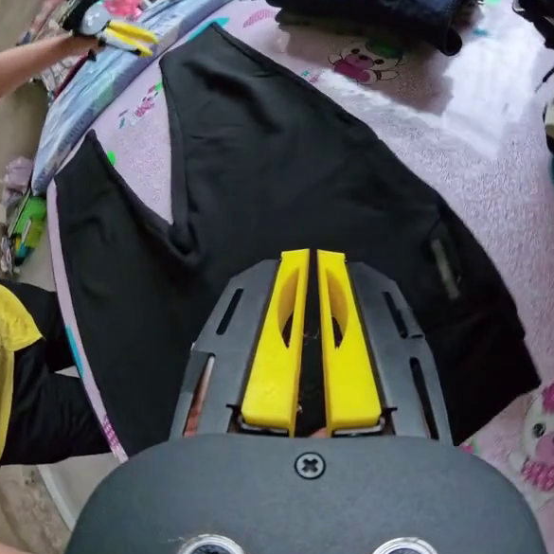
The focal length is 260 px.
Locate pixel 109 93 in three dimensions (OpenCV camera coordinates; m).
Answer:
(-0.498, -0.505, 0.564)

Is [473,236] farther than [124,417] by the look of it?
No

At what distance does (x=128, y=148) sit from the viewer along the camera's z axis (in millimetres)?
450

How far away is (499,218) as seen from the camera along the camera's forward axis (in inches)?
7.18

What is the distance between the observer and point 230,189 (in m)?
0.30

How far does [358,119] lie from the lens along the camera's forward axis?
26.2 centimetres

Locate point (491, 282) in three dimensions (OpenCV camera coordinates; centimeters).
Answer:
(17.9, 0.8, 17.6)

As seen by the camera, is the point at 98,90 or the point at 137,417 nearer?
the point at 137,417

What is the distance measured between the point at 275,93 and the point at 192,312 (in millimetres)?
310

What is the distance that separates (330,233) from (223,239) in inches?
4.46

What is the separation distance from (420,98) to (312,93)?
0.14m

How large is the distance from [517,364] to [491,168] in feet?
0.61

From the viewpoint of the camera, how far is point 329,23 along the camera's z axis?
0.964ft

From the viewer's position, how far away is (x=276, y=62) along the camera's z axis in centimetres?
34.6

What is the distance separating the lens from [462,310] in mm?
182

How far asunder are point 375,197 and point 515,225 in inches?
5.49

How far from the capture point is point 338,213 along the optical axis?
9.57 inches

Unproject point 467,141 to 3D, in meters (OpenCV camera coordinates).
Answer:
(0.196, -0.140, 0.206)

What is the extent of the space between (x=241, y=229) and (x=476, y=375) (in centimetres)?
25.8

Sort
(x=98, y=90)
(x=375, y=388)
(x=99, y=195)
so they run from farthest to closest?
(x=98, y=90), (x=99, y=195), (x=375, y=388)

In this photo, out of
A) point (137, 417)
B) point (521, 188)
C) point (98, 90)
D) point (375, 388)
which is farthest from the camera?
point (98, 90)

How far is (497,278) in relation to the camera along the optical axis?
6.86 inches
